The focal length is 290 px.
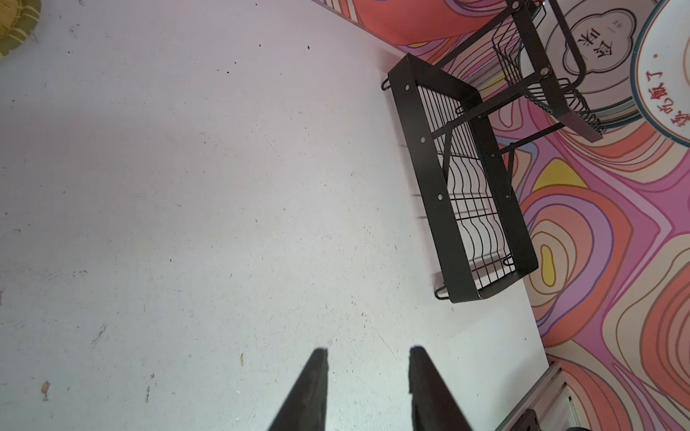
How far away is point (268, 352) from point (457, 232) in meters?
0.288

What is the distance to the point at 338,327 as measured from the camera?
0.339 meters

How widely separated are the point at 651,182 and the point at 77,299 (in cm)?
86.0

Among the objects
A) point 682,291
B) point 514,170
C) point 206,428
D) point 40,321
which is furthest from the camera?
point 514,170

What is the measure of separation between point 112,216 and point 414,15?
61.6 centimetres

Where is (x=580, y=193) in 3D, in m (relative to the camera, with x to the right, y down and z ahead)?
(0.541, -0.047, 0.608)

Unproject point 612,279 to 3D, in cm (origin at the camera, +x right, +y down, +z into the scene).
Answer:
(57.0, 12.7, 56.4)

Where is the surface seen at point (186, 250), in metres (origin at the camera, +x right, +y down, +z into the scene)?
(-0.140, 0.028, 0.272)

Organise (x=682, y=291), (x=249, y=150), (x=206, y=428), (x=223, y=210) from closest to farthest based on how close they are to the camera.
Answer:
(x=206, y=428) → (x=223, y=210) → (x=249, y=150) → (x=682, y=291)

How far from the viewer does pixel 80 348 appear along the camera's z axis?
0.716ft

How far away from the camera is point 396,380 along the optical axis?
36.5cm

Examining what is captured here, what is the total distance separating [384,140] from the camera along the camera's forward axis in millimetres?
490

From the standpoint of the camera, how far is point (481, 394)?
0.454 metres

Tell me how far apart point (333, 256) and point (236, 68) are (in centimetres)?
24.6

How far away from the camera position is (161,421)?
23.2 cm

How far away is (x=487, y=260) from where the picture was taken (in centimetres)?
55.2

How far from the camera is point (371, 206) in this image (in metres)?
0.426

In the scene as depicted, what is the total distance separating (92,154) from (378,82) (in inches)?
17.04

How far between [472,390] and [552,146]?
55.8 cm

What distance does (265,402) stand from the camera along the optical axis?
0.274m

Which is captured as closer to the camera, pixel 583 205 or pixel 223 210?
pixel 223 210

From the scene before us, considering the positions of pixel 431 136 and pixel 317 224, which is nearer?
pixel 317 224
